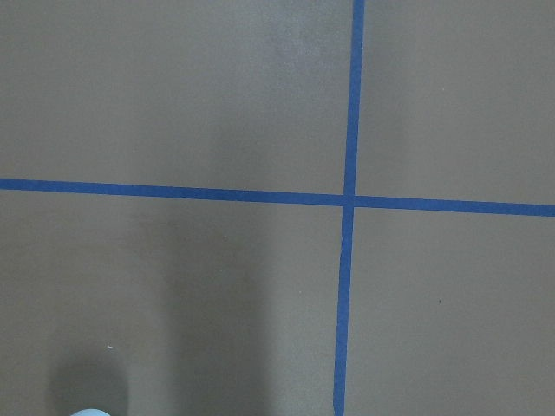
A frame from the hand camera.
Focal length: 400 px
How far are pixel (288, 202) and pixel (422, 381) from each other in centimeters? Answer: 19.7
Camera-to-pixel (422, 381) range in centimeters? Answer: 35.1
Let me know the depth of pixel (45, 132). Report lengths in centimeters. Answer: 37.1
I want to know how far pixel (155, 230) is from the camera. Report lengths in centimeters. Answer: 36.4
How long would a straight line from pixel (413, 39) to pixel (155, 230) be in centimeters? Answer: 28.9
